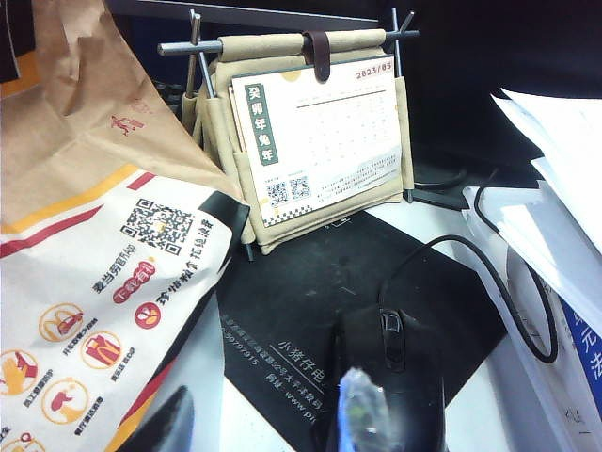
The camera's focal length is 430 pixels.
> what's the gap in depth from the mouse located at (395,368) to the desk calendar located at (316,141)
13cm
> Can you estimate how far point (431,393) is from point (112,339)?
15cm
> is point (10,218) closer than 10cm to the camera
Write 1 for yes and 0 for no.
0
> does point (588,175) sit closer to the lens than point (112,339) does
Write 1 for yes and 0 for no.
0
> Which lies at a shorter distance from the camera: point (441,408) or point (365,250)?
point (441,408)
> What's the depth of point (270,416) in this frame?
23cm
